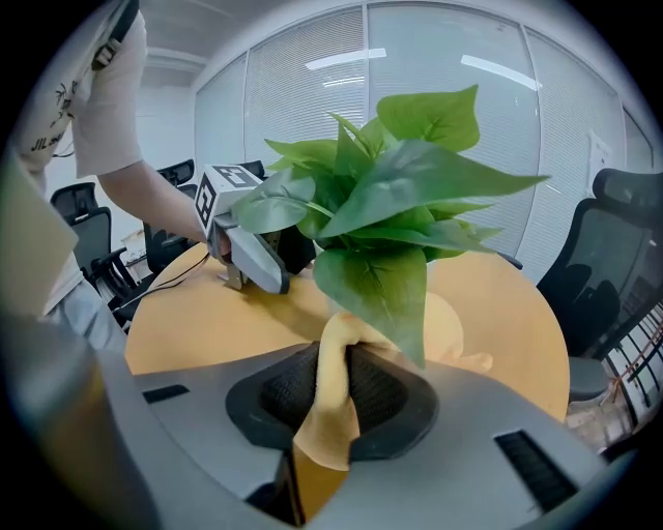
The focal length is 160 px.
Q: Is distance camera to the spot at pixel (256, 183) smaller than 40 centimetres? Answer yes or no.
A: Yes.
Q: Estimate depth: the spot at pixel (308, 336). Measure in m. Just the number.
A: 0.170
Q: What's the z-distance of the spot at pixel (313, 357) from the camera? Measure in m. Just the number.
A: 0.091
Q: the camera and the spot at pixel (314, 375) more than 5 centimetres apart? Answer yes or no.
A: Yes.
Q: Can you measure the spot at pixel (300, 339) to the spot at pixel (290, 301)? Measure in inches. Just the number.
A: 2.6
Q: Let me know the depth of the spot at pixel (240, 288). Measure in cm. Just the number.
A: 22.0
